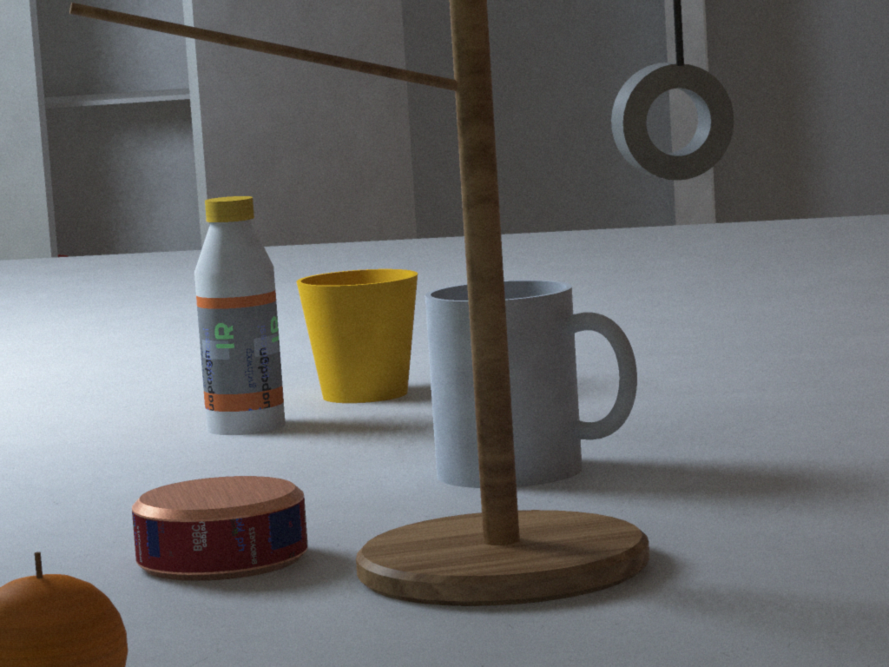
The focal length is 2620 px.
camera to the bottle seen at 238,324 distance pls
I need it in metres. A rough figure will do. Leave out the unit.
1.6
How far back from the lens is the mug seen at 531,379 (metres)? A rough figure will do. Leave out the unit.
1.4
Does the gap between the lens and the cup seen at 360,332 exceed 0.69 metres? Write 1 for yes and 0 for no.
1
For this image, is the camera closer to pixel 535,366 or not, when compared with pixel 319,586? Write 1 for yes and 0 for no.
0
